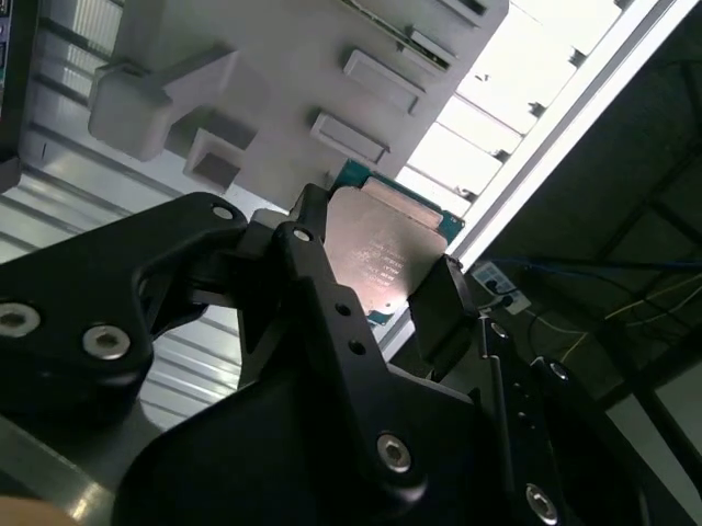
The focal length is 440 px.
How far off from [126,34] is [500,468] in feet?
1.110

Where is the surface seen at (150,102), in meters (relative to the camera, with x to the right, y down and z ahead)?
(-0.083, -0.066, 0.180)

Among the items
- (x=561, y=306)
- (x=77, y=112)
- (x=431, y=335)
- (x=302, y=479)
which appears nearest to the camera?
(x=302, y=479)

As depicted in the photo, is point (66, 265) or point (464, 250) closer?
point (66, 265)

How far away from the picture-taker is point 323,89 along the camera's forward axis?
0.999ft

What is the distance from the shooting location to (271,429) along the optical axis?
66mm

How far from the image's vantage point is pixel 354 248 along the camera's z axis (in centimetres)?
14.4

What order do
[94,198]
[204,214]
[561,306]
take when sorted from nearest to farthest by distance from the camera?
[204,214] < [94,198] < [561,306]

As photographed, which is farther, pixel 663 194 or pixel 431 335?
pixel 663 194

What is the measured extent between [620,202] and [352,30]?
1195mm

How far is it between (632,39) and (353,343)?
0.323 meters

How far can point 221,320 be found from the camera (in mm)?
433

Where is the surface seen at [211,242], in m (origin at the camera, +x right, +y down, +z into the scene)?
(-0.031, -0.004, 0.096)

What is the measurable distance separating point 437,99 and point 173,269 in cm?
26.5

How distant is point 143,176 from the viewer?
1.153 ft

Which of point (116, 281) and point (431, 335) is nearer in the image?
point (116, 281)

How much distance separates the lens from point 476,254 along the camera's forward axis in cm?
38.0

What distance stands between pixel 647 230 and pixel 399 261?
1398 millimetres

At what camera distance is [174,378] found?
483 millimetres

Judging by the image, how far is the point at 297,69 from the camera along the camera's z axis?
0.298 m

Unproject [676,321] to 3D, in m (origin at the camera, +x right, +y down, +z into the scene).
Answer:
(1.098, 0.205, 1.442)

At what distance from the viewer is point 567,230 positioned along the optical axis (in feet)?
4.140

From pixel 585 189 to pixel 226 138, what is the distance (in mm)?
1157
